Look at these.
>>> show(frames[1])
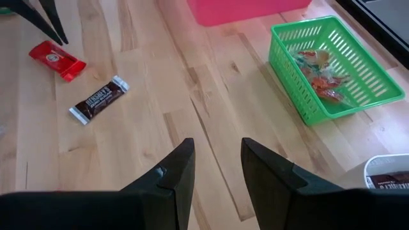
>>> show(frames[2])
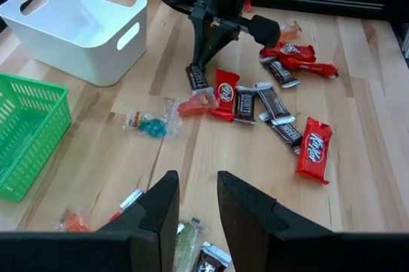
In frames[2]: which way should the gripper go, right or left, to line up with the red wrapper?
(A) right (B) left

(A) right

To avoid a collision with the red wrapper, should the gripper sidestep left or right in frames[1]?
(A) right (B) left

(A) right

